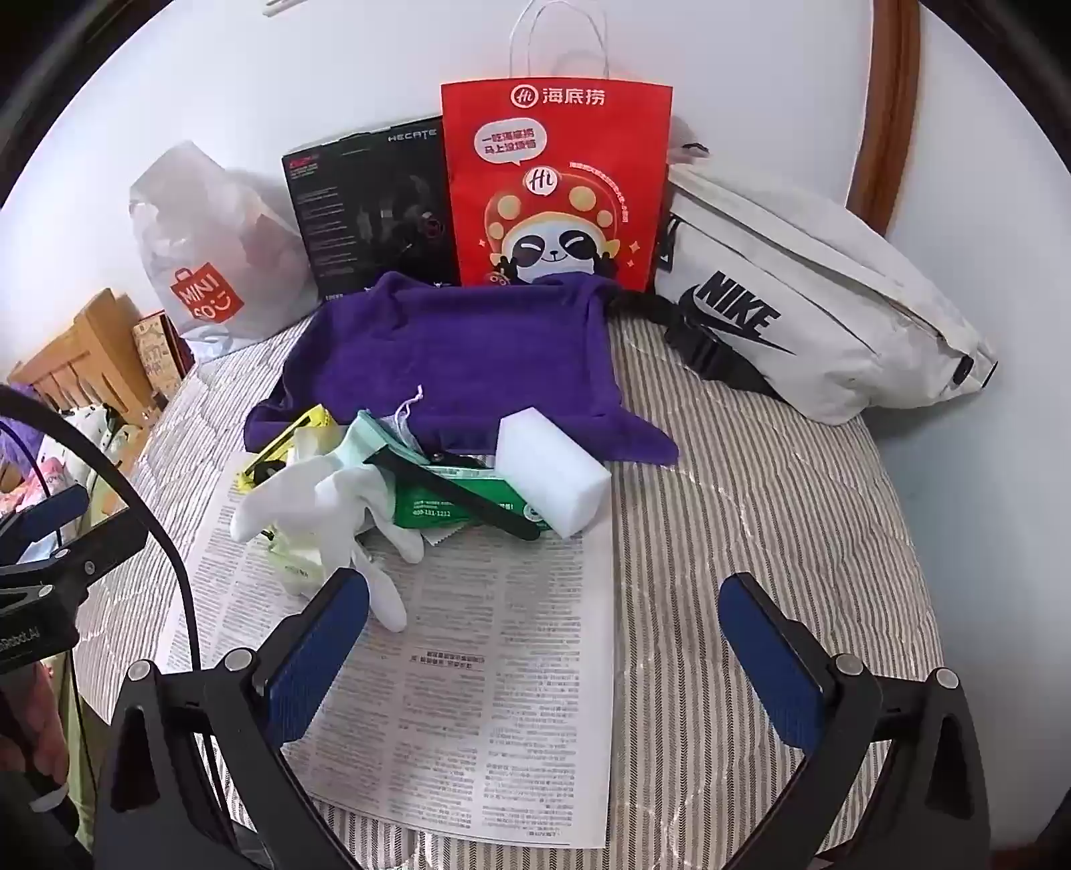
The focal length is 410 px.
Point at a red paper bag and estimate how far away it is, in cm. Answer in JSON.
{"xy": [555, 167], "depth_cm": 35.0}
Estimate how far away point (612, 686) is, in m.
0.22
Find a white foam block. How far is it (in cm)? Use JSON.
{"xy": [552, 472], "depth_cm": 26.4}
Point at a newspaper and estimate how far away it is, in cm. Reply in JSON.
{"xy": [470, 723], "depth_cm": 20.7}
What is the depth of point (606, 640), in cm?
23.9
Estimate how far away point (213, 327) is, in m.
0.40
